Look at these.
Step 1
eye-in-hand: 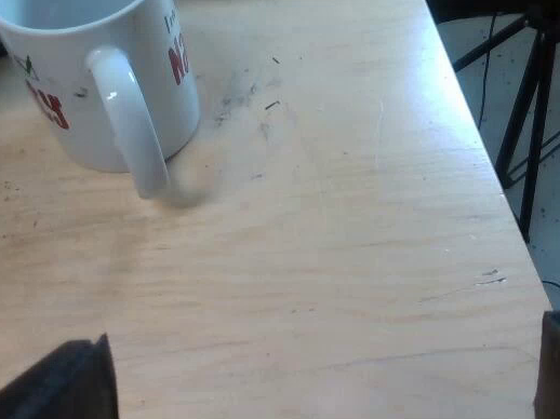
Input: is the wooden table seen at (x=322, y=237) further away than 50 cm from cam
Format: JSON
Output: {"answer": false}
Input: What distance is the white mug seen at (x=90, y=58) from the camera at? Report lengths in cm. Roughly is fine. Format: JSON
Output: {"answer_cm": 29}
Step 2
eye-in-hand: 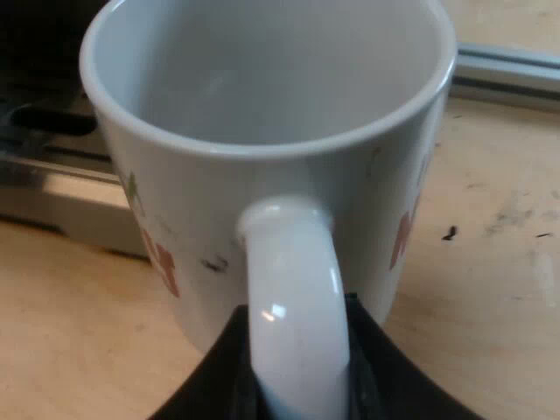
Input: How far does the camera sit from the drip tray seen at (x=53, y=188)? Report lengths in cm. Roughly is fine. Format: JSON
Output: {"answer_cm": 29}
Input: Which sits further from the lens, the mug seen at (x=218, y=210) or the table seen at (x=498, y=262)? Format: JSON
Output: {"answer": "table"}
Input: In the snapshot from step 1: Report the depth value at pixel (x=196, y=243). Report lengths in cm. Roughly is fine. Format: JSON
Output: {"answer_cm": 33}
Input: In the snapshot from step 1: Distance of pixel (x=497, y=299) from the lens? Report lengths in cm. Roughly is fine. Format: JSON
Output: {"answer_cm": 30}
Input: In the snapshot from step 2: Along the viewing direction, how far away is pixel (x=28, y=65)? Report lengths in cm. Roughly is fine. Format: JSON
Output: {"answer_cm": 36}
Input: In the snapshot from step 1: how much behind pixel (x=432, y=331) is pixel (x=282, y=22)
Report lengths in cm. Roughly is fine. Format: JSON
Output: {"answer_cm": 13}
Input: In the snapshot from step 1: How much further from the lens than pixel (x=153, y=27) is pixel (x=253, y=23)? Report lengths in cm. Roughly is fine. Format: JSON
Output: {"answer_cm": 12}
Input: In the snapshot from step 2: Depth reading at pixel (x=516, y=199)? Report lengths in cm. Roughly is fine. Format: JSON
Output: {"answer_cm": 36}
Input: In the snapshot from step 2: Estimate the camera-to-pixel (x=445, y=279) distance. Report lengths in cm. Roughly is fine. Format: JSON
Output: {"answer_cm": 32}
